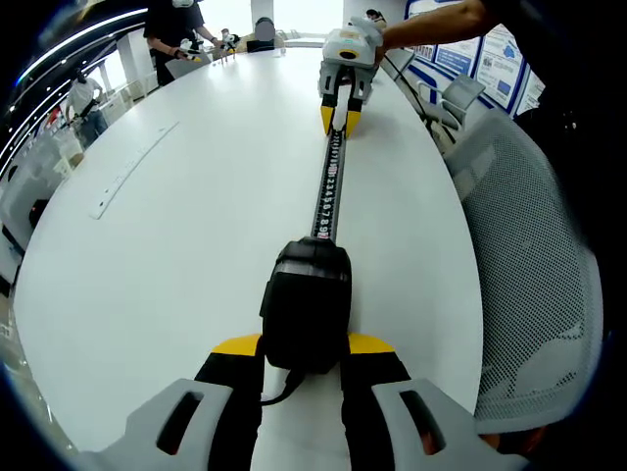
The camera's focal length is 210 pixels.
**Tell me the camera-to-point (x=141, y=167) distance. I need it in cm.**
around 28.6 cm

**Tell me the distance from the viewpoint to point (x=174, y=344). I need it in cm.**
around 14.7 cm

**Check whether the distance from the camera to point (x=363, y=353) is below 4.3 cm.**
no

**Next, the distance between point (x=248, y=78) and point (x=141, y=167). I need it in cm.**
around 52.0 cm

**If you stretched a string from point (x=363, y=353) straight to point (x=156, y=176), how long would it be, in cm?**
around 37.3 cm

